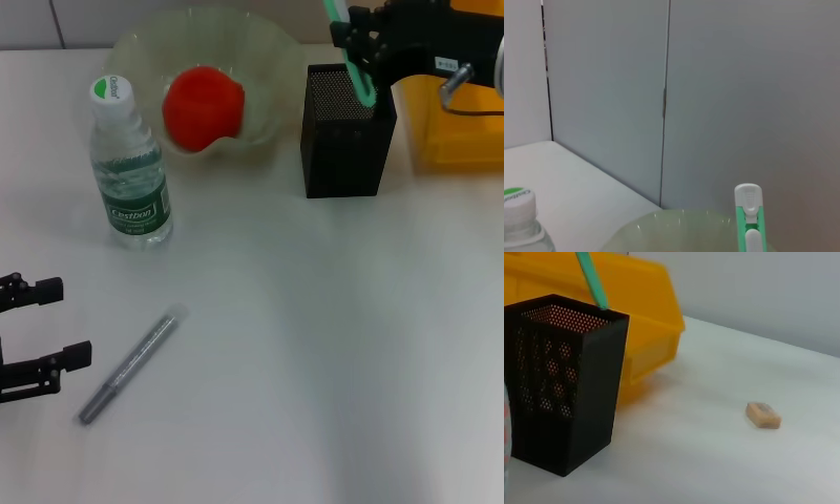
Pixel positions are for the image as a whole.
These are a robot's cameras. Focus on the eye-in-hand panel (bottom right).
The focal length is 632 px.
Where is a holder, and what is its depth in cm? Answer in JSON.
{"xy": [563, 380], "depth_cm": 43.7}
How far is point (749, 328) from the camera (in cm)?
96.0
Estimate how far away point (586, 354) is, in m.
0.432
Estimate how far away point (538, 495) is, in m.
0.427
